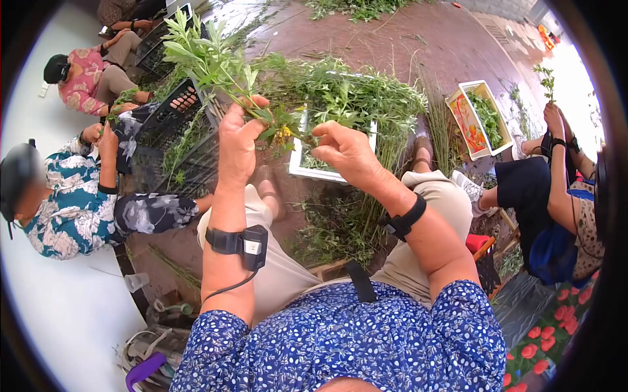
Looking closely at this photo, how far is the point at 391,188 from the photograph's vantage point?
0.28 meters

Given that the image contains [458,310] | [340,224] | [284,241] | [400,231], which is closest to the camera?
[458,310]

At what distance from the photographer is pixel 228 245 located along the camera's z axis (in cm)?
28.4

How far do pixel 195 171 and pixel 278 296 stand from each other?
62.4 centimetres

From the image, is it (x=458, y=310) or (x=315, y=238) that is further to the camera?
(x=315, y=238)

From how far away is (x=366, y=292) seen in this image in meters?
0.32

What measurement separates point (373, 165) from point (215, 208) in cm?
24.6

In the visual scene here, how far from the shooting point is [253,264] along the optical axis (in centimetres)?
28.9

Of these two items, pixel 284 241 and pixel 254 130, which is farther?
pixel 284 241

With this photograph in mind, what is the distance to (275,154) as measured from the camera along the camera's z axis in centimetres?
81.9

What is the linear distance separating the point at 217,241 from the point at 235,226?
0.04m

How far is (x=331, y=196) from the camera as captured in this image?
0.77m

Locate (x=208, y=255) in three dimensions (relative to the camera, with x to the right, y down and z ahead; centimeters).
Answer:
(-15.4, 9.8, 29.2)

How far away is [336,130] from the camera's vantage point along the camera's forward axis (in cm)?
28.7

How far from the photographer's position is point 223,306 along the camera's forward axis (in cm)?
25.9

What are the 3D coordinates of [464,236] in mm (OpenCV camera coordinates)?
(311, 79, 291)

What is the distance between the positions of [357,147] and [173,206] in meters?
0.60

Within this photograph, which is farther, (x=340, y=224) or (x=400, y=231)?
(x=340, y=224)

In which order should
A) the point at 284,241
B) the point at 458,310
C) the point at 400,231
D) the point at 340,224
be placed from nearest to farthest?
the point at 458,310 < the point at 400,231 < the point at 340,224 < the point at 284,241

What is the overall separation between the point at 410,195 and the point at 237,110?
0.28 meters

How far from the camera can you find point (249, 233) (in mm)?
278

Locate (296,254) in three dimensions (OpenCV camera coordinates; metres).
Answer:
(-0.027, 0.240, 0.793)

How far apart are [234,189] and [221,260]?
0.381 ft
